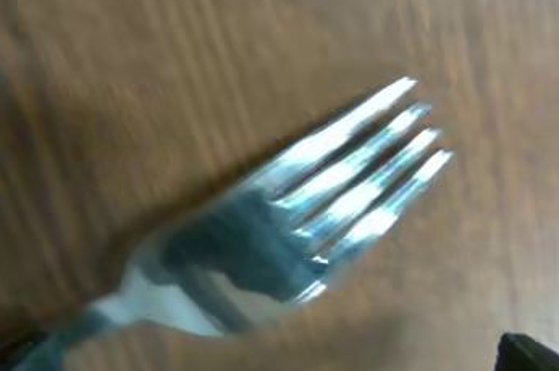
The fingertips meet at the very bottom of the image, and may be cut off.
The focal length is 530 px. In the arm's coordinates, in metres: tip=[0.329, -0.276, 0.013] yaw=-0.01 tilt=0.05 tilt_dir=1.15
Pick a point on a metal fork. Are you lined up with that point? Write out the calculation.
Metal fork: pixel (277, 223)
Going straight down, the gripper lands at: (269, 299)
Error right in the picture ≈ 0.002 m
Error up in the picture ≈ 0.019 m
Picture right, in the arm's axes = (cos(yaw), sin(yaw)) = (cos(-0.01), sin(-0.01)) = (1.000, -0.010)
Picture up, in the arm's axes = (-sin(yaw), cos(yaw)) = (0.010, 1.000)
Move = error right × picture right + error up × picture up = 0.002 × (1.000, -0.010) + 0.019 × (0.010, 1.000) = (0.002, 0.019) m
Goal = tip + move = (0.329, -0.276) + (0.002, 0.019) = (0.331, -0.257) m
Length of the move = √(0.002² + 0.019²) = 0.019 m
Lined up (within 0.02 m)? 0.019 < 0.02, so yes
